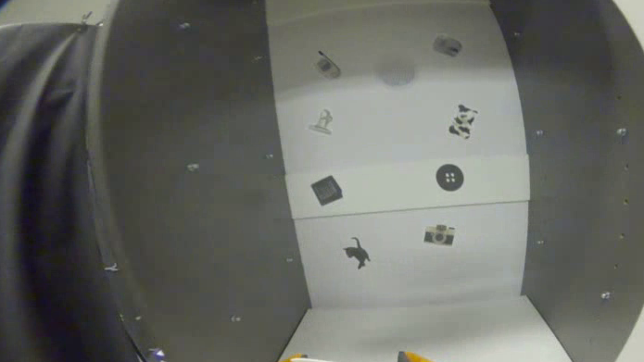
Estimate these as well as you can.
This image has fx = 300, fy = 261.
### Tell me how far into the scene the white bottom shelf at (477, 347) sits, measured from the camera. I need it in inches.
10.2 inches

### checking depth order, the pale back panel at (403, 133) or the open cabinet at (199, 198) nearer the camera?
the open cabinet

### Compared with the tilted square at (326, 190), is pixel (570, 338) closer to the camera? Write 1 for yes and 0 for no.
1

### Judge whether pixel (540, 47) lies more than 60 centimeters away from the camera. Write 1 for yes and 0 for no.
0

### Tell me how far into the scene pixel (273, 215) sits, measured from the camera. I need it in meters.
0.392 meters

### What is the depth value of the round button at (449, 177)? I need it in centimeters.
40.0 centimeters

